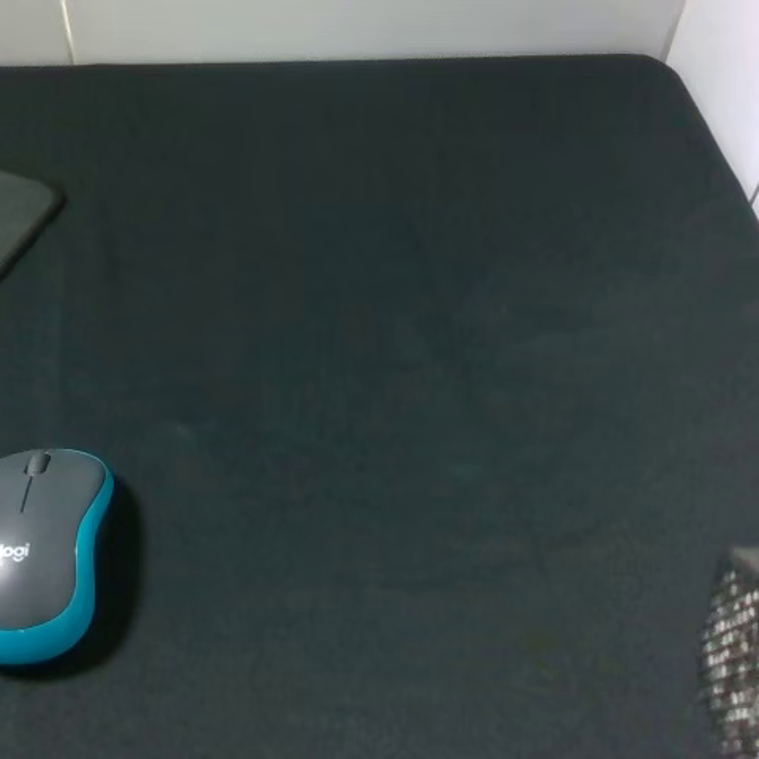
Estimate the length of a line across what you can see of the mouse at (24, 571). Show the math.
True size ~ 8.8 cm
Edge pixels: (10, 665), (44, 449)
Size in the image = sqrt((44 - 10)**2 + (665 - 449)**2) = 219 px
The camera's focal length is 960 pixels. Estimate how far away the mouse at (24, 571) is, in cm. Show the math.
Depth = focal length * true size / size in the image = 960 * 8.8 / 219 = 38.6 cm
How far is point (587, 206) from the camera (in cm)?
55.6
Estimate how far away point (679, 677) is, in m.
0.38
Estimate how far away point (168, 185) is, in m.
0.56
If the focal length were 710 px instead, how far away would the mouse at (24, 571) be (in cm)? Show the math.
Depth = focal length * true size / size in the image = 710 * 8.8 / 219 = 28.5 cm
